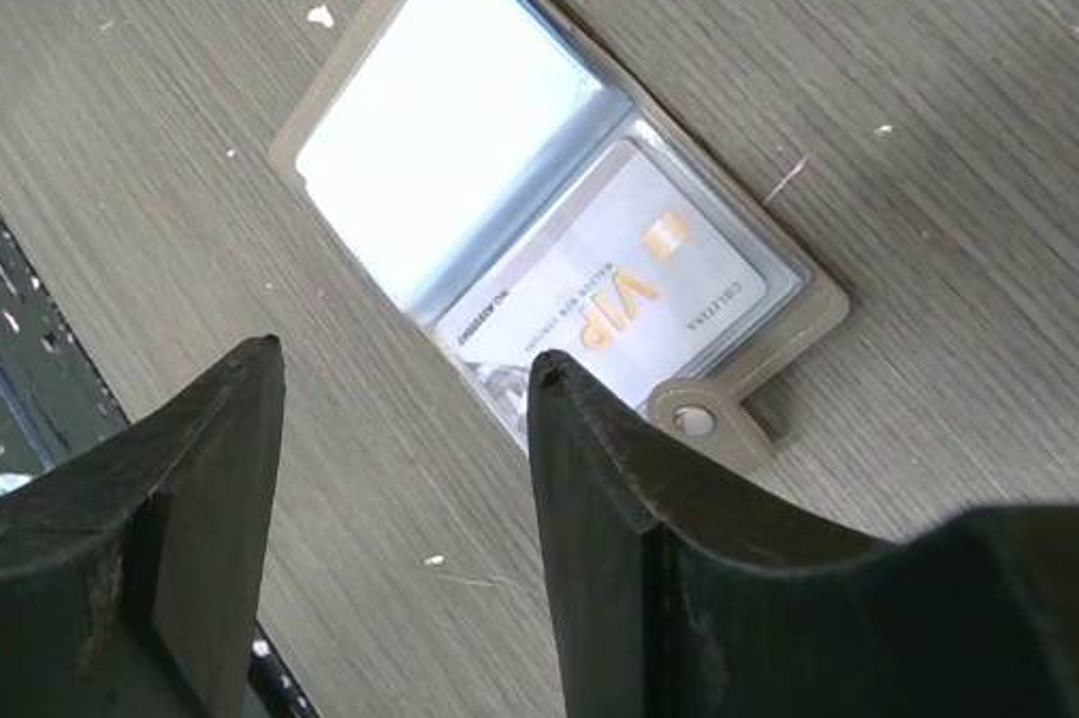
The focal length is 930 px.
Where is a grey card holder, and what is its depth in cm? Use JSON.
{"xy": [521, 197], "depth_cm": 25.9}
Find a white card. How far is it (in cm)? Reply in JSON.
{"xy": [621, 288], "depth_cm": 24.6}
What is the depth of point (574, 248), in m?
0.252
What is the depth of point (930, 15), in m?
0.206
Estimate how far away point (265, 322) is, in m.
0.336
